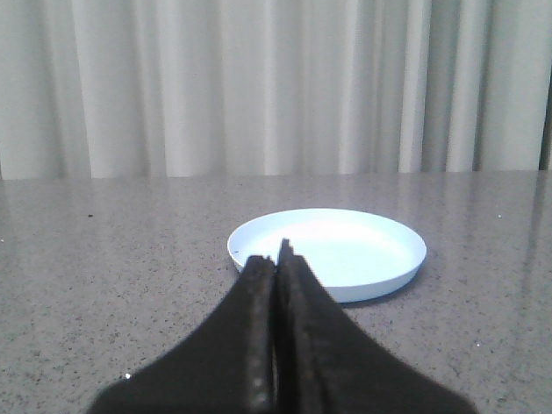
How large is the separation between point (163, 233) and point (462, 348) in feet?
1.08

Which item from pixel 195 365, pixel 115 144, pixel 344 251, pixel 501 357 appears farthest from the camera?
pixel 115 144

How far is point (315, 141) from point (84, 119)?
39.5 centimetres

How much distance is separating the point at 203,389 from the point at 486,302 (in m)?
0.33

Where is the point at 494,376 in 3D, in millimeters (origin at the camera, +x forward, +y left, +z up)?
(260, -129, -100)

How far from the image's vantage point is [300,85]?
28.41 inches

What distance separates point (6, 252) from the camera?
453 mm

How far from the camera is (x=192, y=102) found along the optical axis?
0.72 m

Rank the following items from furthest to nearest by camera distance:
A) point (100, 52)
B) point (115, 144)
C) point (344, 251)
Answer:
point (115, 144) > point (100, 52) > point (344, 251)

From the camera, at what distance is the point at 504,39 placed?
0.71 metres

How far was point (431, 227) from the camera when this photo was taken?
497mm

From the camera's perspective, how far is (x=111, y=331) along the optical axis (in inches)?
12.25

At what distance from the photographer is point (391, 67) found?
71.5 cm

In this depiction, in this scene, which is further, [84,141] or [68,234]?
[84,141]

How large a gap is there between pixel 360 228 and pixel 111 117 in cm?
48.6

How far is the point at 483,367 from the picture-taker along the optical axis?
26.9 centimetres

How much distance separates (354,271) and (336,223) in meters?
0.10

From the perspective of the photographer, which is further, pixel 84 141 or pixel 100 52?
pixel 84 141

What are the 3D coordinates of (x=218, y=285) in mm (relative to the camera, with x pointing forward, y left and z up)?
(373, 50, -67)

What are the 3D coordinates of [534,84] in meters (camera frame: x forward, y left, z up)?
(0.715, -0.433, 0.205)

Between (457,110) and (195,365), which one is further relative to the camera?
(457,110)

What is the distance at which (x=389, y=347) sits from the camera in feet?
0.94

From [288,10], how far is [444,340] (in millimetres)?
564
